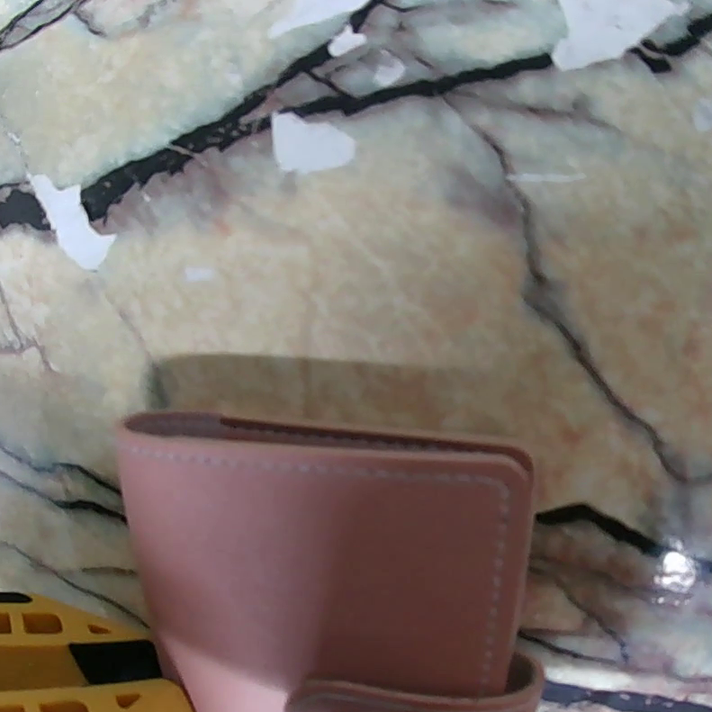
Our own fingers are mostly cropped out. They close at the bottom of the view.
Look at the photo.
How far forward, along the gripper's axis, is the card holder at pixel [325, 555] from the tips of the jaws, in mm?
Estimated 14mm.
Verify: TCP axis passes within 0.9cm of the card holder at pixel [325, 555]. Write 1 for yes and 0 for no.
0
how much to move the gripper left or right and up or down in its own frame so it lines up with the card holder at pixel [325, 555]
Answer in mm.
It's 3mm left and 21mm up in the gripper's frame.
